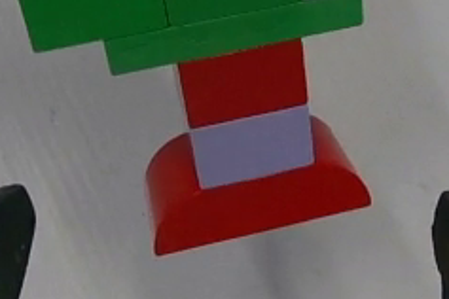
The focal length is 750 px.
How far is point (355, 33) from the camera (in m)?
0.36
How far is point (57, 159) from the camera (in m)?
0.33
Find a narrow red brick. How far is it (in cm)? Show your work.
Pixel: (241, 82)
Edges: (182, 97), (303, 72)
Size in pixels = sqrt((303 - 182)^2 + (97 - 72)^2) = 124 px
True size: about 3.0 cm
Depth = focal length * true size / size in pixels = 750 * 3.0 / 124 = 18.1 cm
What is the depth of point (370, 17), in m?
0.37
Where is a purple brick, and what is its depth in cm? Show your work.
Pixel: (251, 146)
Edges: (195, 160), (312, 135)
Size in pixels = sqrt((312 - 195)^2 + (160 - 135)^2) = 120 px
True size: about 3.0 cm
Depth = focal length * true size / size in pixels = 750 * 3.0 / 120 = 18.8 cm
